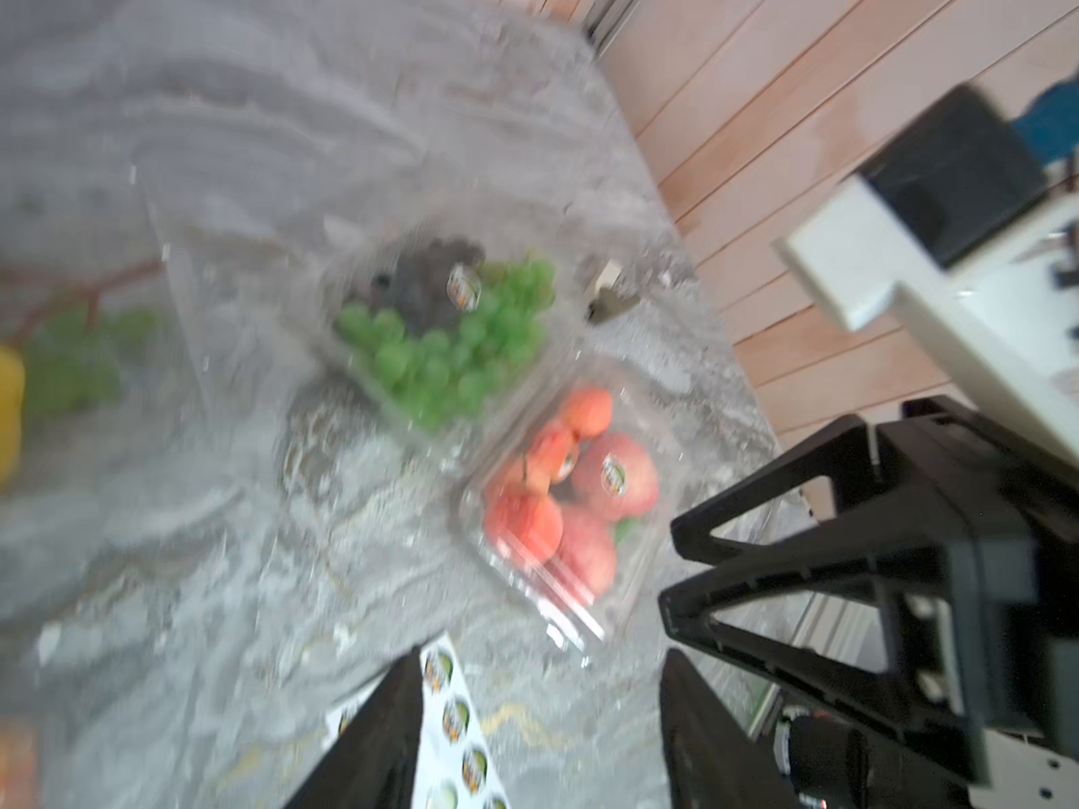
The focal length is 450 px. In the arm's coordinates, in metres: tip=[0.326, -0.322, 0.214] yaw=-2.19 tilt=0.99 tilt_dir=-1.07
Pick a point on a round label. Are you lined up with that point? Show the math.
Round label: at (462, 287)
Where the gripper would land if it went straight down: (338, 635)
Error right in the image ≈ 0.027 m
Error up in the image ≈ 0.179 m
Image right, in the arm's axes = (cos(yaw), sin(yaw)) = (cos(-2.19), sin(-2.19)) = (-0.580, -0.814)
Image up, in the arm's axes = (-sin(yaw), cos(yaw)) = (0.814, -0.580)
Move = error right * image right + error up * image up = 0.027 * (-0.580, -0.814) + 0.179 * (0.814, -0.580) = (0.130, -0.126) m
Goal = tip + move = (0.326, -0.322) + (0.130, -0.126) = (0.456, -0.448) m
Distance to move = sqrt(0.130^2 + (-0.126)^2) = 0.181 m
Lined up (within 0.02 m)? 0.181 >= 0.02, so no
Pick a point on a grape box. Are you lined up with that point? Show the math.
Grape box: at (445, 334)
Where the gripper would land if it went straight down: (338, 635)
Error right in the image ≈ 0.026 m
Error up in the image ≈ 0.158 m
Image right, in the arm's axes = (cos(yaw), sin(yaw)) = (cos(-2.19), sin(-2.19)) = (-0.580, -0.814)
Image up, in the arm's axes = (-sin(yaw), cos(yaw)) = (0.814, -0.580)
Move = error right * image right + error up * image up = 0.026 * (-0.580, -0.814) + 0.158 * (0.814, -0.580) = (0.114, -0.113) m
Goal = tip + move = (0.326, -0.322) + (0.114, -0.113) = (0.440, -0.435) m
Distance to move = sqrt(0.114^2 + (-0.113)^2) = 0.161 m
Lined up (within 0.02 m)? 0.161 >= 0.02, so no
